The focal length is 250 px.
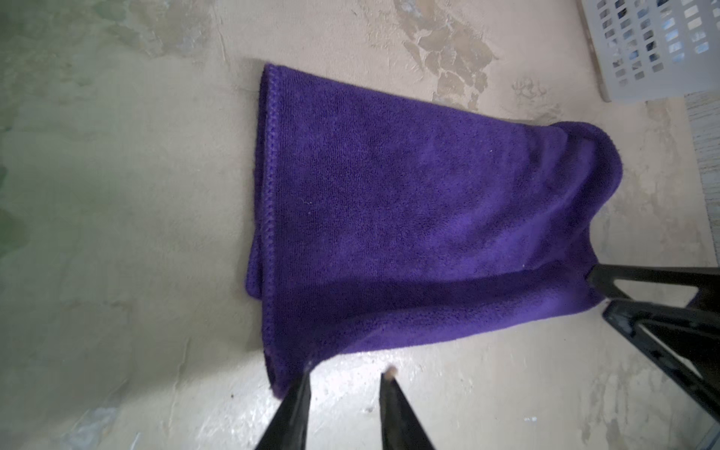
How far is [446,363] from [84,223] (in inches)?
8.65

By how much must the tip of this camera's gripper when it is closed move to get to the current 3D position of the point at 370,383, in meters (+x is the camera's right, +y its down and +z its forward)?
(0.016, 0.045, 0.061)

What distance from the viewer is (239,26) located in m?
0.15

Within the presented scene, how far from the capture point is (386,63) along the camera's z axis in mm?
183

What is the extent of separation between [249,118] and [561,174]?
0.818 feet

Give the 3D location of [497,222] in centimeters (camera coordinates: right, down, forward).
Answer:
(11.4, 0.4, 18.9)

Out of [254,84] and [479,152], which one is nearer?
[254,84]

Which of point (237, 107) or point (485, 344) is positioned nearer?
point (237, 107)

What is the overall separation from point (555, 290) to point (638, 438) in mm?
213

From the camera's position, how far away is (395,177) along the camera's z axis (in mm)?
162

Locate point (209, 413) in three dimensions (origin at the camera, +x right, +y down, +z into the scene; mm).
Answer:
(-66, 89, 123)

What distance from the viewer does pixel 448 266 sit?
0.17 meters

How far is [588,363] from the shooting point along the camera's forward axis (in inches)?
9.44

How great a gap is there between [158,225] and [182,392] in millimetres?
76

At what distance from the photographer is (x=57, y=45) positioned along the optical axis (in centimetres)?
11.4

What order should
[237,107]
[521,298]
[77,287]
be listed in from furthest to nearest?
1. [521,298]
2. [237,107]
3. [77,287]

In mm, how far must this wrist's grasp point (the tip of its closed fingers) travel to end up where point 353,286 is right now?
54

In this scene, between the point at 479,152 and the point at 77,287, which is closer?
the point at 77,287

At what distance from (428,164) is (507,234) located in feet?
0.27

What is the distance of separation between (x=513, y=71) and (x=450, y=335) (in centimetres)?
23.4

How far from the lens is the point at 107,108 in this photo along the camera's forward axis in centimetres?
11.9

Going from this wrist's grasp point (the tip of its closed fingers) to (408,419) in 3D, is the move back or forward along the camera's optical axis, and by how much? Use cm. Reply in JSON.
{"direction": "back", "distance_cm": 2.8}

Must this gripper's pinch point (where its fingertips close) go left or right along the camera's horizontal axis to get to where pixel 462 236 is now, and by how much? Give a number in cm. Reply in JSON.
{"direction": "right", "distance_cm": 8.4}

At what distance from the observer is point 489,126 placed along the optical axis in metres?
0.20

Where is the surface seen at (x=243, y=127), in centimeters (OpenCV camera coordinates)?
(-5.7, -4.7, 14.1)

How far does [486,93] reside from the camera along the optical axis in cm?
22.1

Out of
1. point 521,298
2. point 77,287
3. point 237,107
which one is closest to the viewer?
point 77,287
